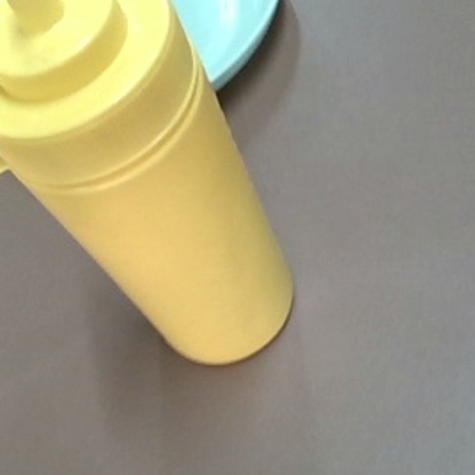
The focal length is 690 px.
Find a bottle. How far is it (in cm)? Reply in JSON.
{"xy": [87, 91], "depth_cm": 16.6}
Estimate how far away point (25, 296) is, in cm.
35.1
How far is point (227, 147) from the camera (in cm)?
21.3
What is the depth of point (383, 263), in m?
0.30
